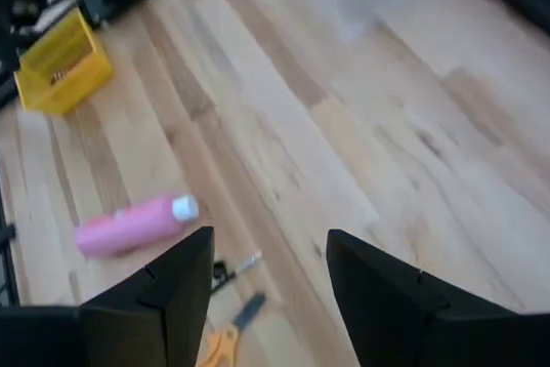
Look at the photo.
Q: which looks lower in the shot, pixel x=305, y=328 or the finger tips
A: In the shot, pixel x=305, y=328 appears lower than the finger tips.
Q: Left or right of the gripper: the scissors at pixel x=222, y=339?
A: Left, no doubt.
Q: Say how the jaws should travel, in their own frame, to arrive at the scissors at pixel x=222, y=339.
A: It's 3.1 cm to the left, 22.9 cm down and 18.3 cm forward.
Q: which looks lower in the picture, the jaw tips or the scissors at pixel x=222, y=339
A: In the picture, the scissors at pixel x=222, y=339 appears lower than the jaw tips.
